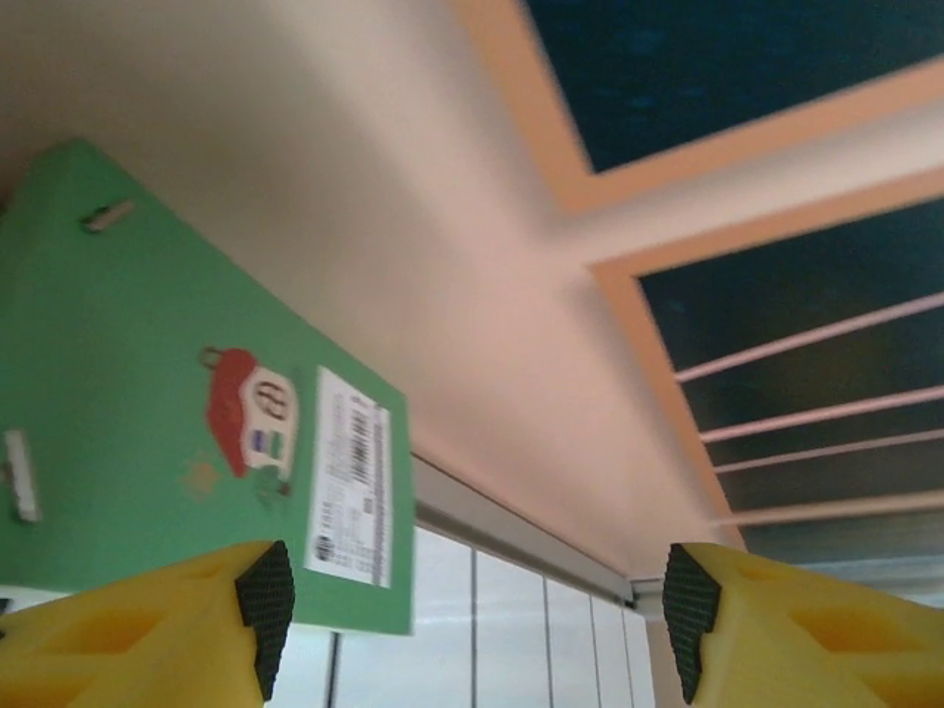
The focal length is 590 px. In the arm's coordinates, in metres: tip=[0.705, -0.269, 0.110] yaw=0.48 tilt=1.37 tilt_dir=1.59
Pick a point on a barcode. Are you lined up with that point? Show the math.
Barcode: pixel (359, 421)
Spot straight below the gripper: (167, 607)
Error right in the image ≈ 0.053 m
Error up in the image ≈ 0.068 m
Image right, in the arm's axes = (cos(yaw), sin(yaw)) = (cos(0.48), sin(0.48)) = (0.887, 0.462)
Image up, in the arm's axes = (-sin(yaw), cos(yaw)) = (-0.462, 0.887)
Move = error right × image right + error up × image up = 0.053 × (0.887, 0.462) + 0.068 × (-0.462, 0.887) = (0.016, 0.085) m
Target = tip + move = (0.705, -0.269) + (0.016, 0.085) = (0.721, -0.184) m
Length of the move = √(0.016² + 0.085²) = 0.086 m
Lined up (within 0.02 m)? 0.086 ≥ 0.02, so no
